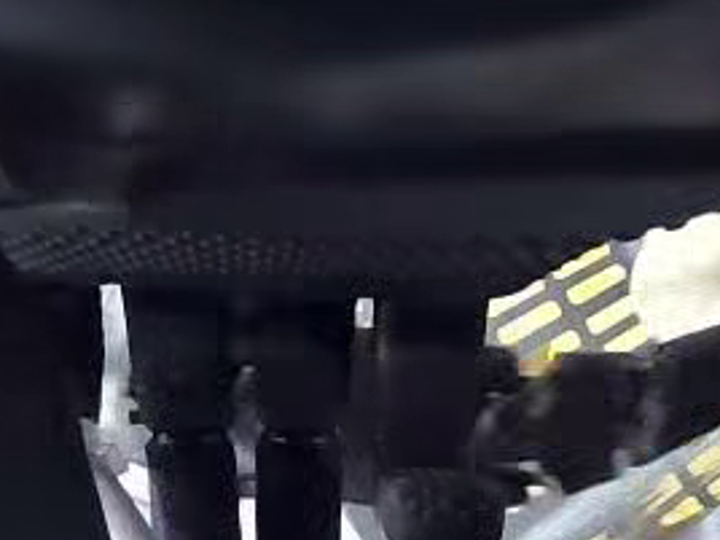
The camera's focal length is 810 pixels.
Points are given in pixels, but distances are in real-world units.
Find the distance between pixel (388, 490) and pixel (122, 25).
4 inches
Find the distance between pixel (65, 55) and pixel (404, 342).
3 inches
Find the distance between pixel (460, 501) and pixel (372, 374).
1 inch
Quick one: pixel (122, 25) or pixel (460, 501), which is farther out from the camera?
pixel (460, 501)
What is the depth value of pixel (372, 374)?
5 inches
